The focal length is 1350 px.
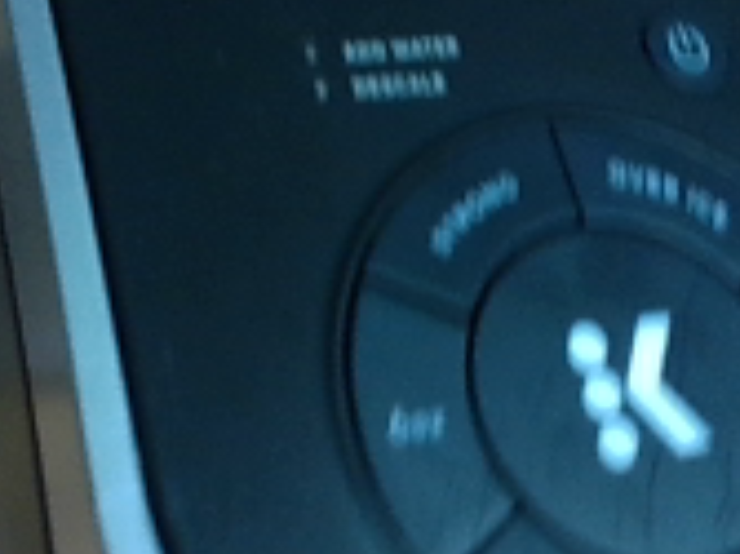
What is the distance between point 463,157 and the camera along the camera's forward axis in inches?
6.10

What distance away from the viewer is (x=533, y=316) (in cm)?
14.8

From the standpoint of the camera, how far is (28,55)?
0.14m

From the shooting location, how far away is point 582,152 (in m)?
0.16

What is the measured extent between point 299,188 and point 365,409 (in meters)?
0.03

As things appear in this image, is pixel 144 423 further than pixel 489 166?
No

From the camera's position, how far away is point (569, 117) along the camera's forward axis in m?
0.16

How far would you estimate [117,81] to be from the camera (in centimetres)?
14.7

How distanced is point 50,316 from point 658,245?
0.07 m

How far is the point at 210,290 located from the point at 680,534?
5.5 cm

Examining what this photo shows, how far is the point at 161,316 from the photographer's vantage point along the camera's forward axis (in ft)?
0.45

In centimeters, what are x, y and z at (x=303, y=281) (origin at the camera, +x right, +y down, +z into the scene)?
(-0.7, 0.0, 14.2)

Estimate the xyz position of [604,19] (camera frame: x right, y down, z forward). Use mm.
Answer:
(29, -32, 171)

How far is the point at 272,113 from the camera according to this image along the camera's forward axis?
15.1 centimetres

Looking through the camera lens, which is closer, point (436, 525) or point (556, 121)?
point (436, 525)

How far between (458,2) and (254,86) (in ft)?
0.10

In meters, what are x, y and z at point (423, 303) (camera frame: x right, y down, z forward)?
(0.006, 0.003, 0.145)

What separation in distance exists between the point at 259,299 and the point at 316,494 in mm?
21

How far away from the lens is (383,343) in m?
0.14
